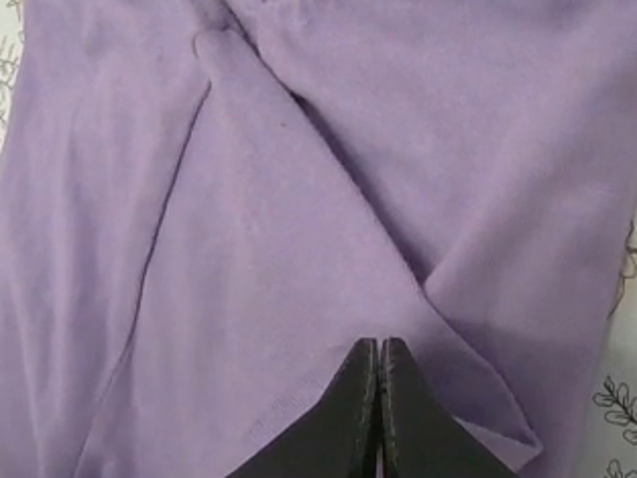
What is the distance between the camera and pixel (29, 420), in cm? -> Around 26.5 centimetres.
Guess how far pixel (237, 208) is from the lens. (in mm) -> Approximately 199 millimetres.
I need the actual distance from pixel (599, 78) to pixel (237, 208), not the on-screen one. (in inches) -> Close to 3.7 inches.
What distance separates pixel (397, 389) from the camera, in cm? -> Looks like 11.4 centimetres.
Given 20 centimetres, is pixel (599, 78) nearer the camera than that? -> Yes.
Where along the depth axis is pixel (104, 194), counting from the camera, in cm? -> The depth is 24.5 centimetres.
